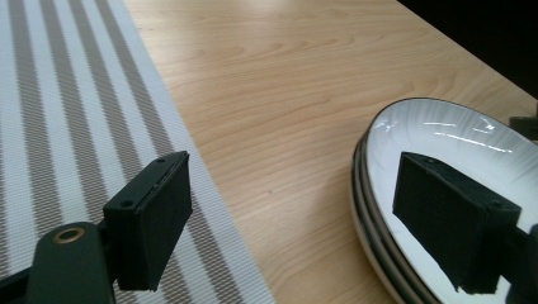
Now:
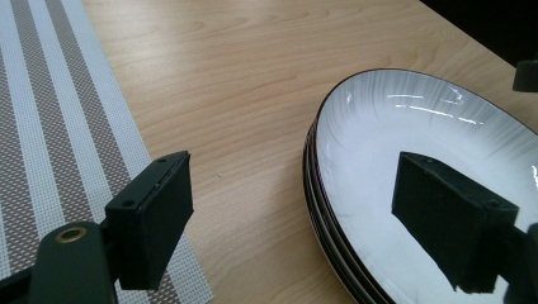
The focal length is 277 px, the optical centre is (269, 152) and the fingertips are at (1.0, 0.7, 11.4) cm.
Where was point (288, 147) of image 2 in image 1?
[329, 166]
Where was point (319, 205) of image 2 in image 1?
[370, 217]
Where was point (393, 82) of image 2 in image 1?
[425, 111]
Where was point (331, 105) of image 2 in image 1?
[374, 130]
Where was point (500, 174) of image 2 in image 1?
[526, 195]
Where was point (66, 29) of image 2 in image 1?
[125, 53]
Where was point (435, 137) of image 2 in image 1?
[463, 161]
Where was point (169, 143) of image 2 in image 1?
[223, 161]
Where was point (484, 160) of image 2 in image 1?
[510, 183]
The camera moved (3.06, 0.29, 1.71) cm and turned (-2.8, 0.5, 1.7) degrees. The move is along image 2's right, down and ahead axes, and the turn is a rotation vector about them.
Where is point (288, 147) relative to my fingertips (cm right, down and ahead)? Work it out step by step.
Same point in image 1: (329, 166)
Lens distortion: small
Corrected for the turn = (329, 166) rotated by (2.8, -0.5, -1.7) degrees = (327, 151)
Disparity in x = 327 − 288 = 39 px
Pixels from centre = 327 − 269 = 58 px
Depth = (focal length × move right − pixels from centre × move ahead) ÷ disparity = (277 × 3.06 − 58 × 1.71) ÷ 39 = (847.62 − 99.18) ÷ 39 = 748.44 ÷ 39 = 19.2 cm
Right of the camera = (x − centre x) × depth ÷ focal length = (288 − 269) × 19.2 ÷ 277 = 1.3 cm
Down from the camera = (y − centre y) × depth ÷ focal length = (147 − 152) × 19.2 ÷ 277 = -0.3 cm
From the fingertips = (right, down, depth) − fingertips = (1.3, -0.3, 19.2) − (1.0, 0.7, 11.4) = (0.3, -1.0, 7.8) cm
Between the fingers? no
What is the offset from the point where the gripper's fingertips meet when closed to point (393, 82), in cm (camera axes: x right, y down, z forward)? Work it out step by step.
Same point in image 1: (425, 111)
Lens distortion: small
Corrected for the turn = (425, 111) rotated by (2.8, -0.5, -1.7) degrees = (422, 93)
Disparity in x = 422 − 393 = 29 px
Pixels from centre = 422 − 269 = 153 px
Depth = (focal length × move right − pixels from centre × move ahead) ÷ disparity = (277 × 3.06 − 153 × 1.71) ÷ 29 = (847.62 − 261.63) ÷ 29 = 585.99 ÷ 29 = 20.2 cm
Right of the camera ≈ 9.2 cm
Down from the camera ≈ -5.1 cm
From the fingertips = (right, down, depth) − fingertips = (9.2, -5.1, 20.2) − (1.0, 0.7, 11.4) = (8.2, -5.8, 8.8) cm
Between the fingers? no
